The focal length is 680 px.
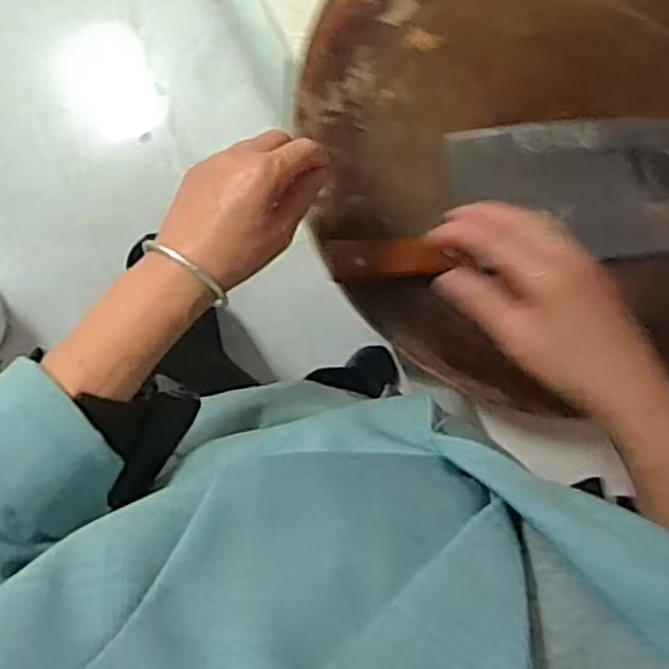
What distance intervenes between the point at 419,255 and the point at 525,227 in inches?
5.41

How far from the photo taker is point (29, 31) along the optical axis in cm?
129.8

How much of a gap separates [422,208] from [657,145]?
0.714 ft

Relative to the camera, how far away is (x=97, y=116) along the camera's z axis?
53.21 inches

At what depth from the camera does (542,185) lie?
569 mm

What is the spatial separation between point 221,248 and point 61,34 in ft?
3.91

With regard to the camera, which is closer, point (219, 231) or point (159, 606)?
point (159, 606)

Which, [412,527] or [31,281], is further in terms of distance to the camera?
[31,281]

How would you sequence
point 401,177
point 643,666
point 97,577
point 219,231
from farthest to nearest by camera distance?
point 401,177 → point 219,231 → point 643,666 → point 97,577

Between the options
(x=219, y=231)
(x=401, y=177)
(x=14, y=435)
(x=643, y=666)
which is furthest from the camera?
(x=401, y=177)

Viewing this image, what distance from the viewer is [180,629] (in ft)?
0.74

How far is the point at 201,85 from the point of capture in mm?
1317

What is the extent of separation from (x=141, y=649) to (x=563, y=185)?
0.51 m

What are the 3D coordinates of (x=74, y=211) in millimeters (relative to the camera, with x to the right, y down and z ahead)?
(-550, -274, 1401)

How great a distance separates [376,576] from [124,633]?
0.275ft

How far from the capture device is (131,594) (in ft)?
0.75

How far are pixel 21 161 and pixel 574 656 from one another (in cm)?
142.6

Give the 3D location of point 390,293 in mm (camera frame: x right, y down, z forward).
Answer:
(45, -41, 563)

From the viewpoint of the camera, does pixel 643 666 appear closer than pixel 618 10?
Yes

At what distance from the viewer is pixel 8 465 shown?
1.154 ft

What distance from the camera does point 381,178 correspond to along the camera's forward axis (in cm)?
54.5

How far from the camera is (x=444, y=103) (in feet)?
1.81

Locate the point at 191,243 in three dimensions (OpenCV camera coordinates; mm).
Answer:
(-84, -57, 393)
